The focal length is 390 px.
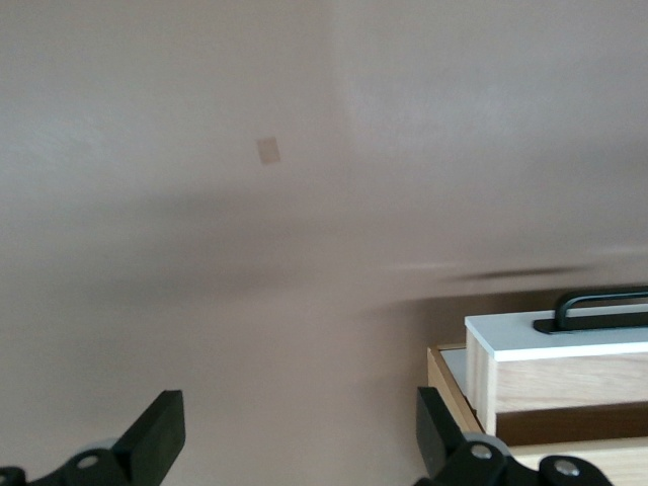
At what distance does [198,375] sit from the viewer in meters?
0.548

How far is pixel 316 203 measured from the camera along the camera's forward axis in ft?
1.610

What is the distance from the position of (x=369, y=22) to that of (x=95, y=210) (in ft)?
1.313

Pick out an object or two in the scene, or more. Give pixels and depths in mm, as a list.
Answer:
- drawer [552, 348]: 333 mm

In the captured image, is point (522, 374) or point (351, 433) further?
point (351, 433)

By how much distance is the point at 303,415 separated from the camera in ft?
1.858

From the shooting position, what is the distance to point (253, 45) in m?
0.445

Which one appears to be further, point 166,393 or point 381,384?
point 381,384

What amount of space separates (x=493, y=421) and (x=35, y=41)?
637 mm

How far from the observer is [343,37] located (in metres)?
0.444

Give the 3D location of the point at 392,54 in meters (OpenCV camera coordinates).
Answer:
(0.075, -0.222, 0.449)

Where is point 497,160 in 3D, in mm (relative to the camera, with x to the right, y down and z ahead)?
(209, -107, 479)

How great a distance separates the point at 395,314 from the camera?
528mm

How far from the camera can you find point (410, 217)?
0.496 m

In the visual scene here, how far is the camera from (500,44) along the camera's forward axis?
44.7 centimetres

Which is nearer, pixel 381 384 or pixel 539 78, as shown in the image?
pixel 539 78

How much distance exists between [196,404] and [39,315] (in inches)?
9.60

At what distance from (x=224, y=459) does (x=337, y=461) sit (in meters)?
0.170
